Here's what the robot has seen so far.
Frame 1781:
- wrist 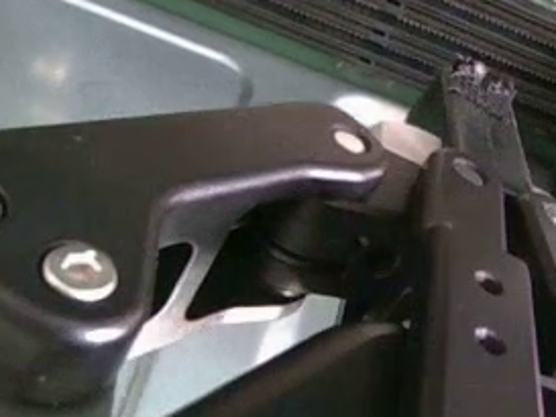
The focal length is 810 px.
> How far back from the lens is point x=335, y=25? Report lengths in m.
In camera coordinates, point x=335, y=25 has a depth of 0.210 m.
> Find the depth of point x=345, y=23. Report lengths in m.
Point x=345, y=23 sits 0.209 m from the camera.
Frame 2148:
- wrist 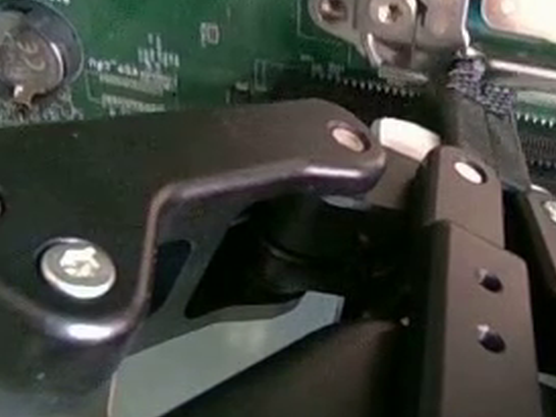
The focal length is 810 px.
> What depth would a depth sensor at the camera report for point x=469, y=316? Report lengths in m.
Point x=469, y=316 has a depth from the camera of 0.084 m.
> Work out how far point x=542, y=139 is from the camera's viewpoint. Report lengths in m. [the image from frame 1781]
Point x=542, y=139 lies at roughly 0.222 m from the camera.
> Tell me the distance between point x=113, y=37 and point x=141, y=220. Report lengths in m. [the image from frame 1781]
The direct distance between point x=113, y=37 and point x=141, y=220 works out to 0.141 m.
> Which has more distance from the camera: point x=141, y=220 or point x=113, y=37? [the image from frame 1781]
Between point x=113, y=37 and point x=141, y=220, the greater distance from the camera belongs to point x=113, y=37.
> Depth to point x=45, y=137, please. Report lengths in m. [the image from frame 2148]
Along the camera's viewing axis, point x=45, y=137 is 0.090 m out.
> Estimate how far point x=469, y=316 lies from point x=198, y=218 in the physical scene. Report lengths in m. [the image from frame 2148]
From point x=198, y=218 to point x=469, y=316 it is 0.033 m.
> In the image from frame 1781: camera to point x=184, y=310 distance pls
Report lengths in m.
Point x=184, y=310 sits 0.104 m from the camera.
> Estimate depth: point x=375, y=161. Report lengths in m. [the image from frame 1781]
The range from the camera to point x=375, y=161 is 0.112 m.
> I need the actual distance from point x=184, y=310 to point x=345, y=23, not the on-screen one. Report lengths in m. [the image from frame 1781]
In the real scene, point x=184, y=310 and point x=345, y=23 are separated by 0.125 m, point to point.
